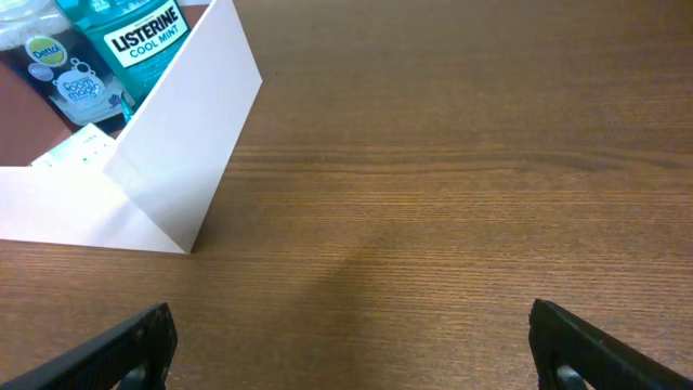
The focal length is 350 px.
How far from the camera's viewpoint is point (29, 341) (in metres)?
0.219

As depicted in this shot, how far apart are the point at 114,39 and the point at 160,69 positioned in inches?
1.39

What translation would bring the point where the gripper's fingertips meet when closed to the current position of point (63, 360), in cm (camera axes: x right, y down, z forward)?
(-5.2, -0.4, -3.0)

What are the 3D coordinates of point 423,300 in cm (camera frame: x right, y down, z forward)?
(4.6, 6.2, 20.2)

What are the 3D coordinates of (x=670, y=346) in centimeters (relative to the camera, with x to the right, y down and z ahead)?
(16.2, 7.6, 17.3)

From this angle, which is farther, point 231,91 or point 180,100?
point 231,91

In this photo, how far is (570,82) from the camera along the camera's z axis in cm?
29.2

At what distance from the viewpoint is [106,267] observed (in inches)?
9.65

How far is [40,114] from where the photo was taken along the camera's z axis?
12.69 inches

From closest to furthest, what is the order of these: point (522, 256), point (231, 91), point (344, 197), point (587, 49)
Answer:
point (522, 256) → point (344, 197) → point (231, 91) → point (587, 49)

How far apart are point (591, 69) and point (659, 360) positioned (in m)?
0.234

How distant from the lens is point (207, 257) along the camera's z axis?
0.784 ft

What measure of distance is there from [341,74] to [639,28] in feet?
0.917

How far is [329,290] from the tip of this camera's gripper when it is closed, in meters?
0.121

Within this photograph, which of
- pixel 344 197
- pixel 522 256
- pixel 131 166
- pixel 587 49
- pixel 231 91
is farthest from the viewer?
pixel 587 49

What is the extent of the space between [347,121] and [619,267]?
21.1 centimetres

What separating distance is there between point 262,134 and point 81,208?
5.64 inches

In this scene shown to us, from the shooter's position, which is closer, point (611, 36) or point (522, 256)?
point (522, 256)

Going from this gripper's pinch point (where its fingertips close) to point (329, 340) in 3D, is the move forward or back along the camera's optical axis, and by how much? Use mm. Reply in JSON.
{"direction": "forward", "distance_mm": 101}

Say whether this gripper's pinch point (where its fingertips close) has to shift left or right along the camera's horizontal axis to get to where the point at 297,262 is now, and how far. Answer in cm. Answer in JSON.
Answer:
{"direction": "left", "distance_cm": 3.0}

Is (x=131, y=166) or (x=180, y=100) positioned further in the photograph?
(x=180, y=100)

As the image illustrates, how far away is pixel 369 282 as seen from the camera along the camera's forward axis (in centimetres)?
21.3

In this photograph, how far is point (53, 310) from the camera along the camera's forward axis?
230mm

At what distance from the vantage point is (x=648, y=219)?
213 millimetres

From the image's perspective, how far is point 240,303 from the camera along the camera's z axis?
21.6 centimetres

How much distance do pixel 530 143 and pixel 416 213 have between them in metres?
0.106

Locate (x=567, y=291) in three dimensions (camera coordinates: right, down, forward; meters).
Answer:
(0.126, 0.055, 0.195)
